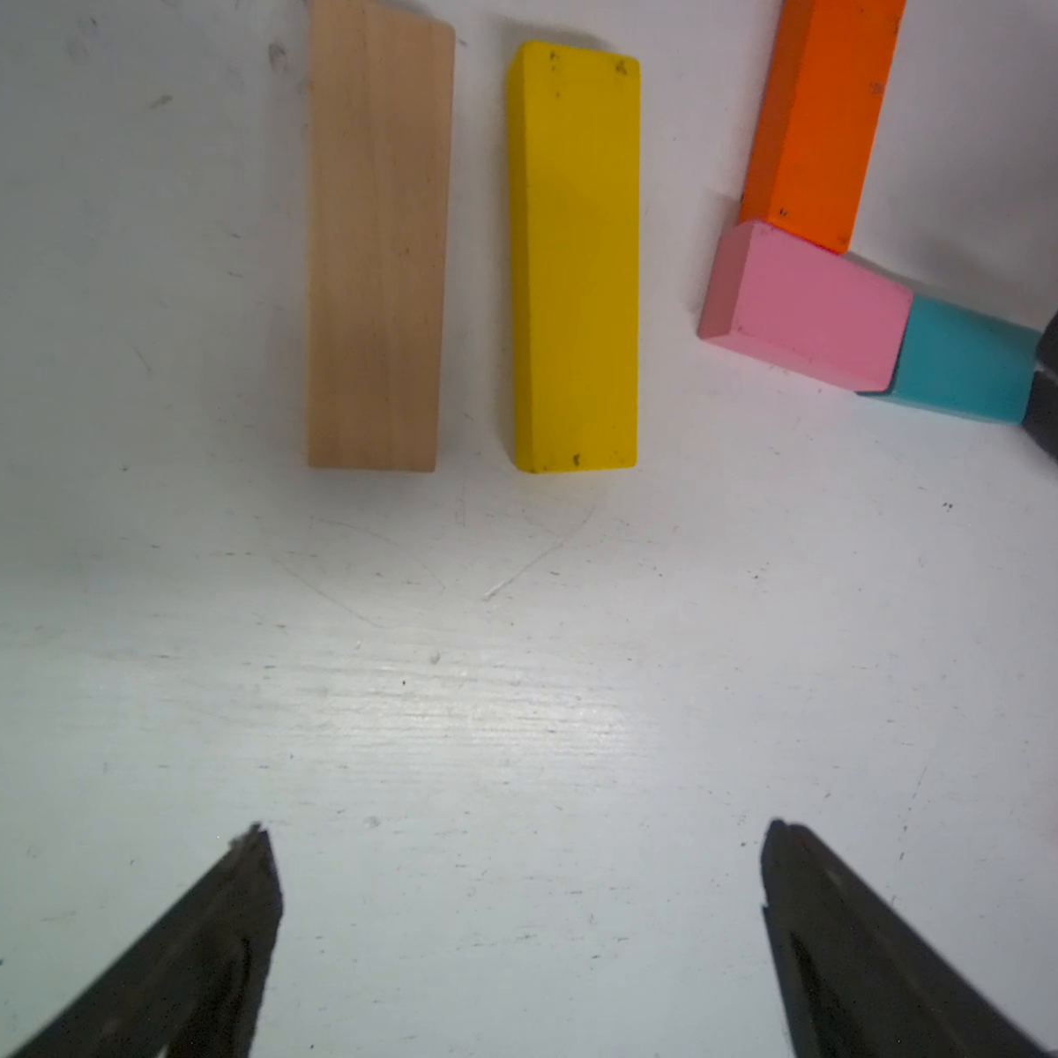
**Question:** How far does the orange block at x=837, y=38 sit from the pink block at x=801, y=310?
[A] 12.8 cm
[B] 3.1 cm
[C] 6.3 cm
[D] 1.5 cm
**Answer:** [C] 6.3 cm

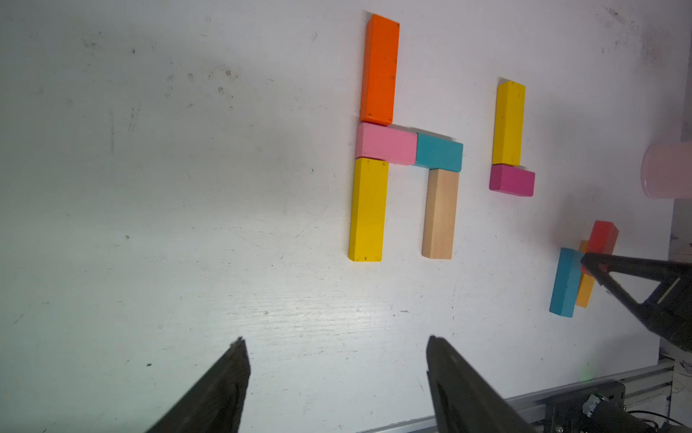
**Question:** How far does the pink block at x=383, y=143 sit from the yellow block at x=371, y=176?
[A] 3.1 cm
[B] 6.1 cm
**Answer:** [A] 3.1 cm

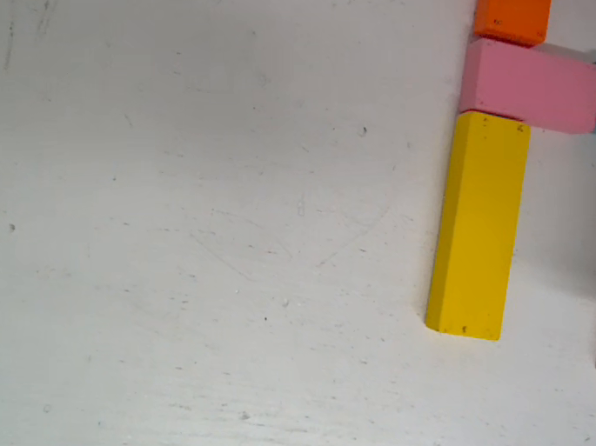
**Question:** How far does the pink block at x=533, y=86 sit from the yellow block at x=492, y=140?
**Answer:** 2.9 cm.

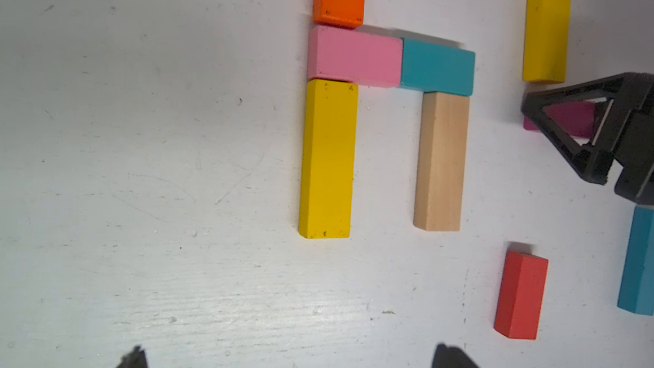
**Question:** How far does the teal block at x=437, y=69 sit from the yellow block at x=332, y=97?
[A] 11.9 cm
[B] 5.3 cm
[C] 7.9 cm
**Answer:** [C] 7.9 cm

